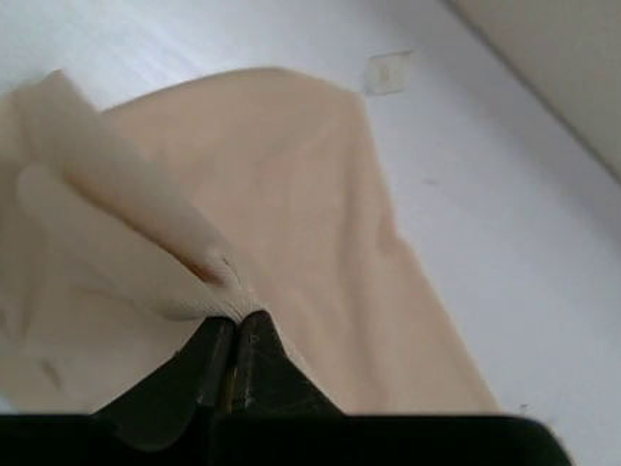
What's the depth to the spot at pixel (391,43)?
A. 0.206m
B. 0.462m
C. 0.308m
C

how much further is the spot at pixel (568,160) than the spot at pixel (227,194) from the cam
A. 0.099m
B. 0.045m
A

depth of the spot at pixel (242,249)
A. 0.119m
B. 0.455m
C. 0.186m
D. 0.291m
D

